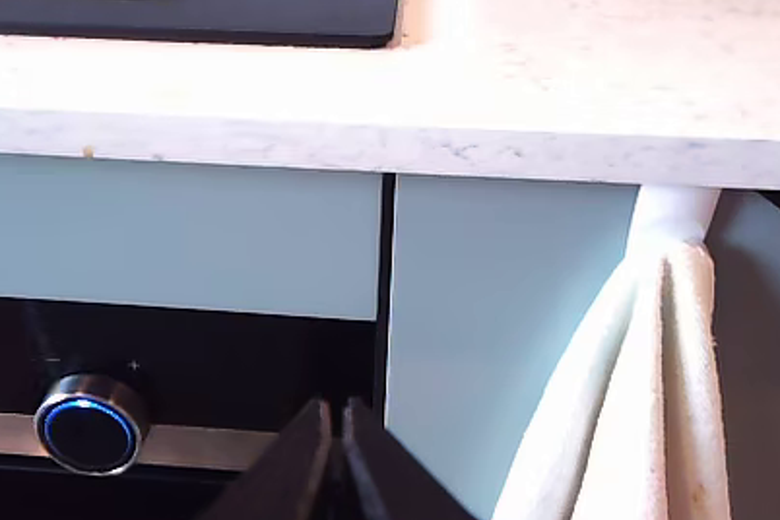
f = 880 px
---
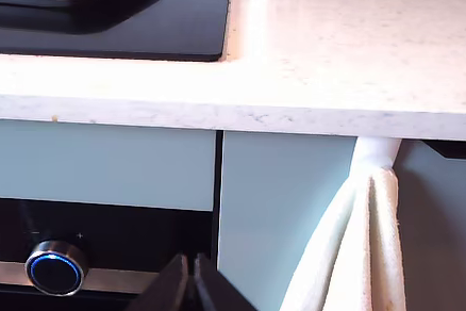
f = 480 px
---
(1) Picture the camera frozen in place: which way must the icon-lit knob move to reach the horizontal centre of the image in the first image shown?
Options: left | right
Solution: right
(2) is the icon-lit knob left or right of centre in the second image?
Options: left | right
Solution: left
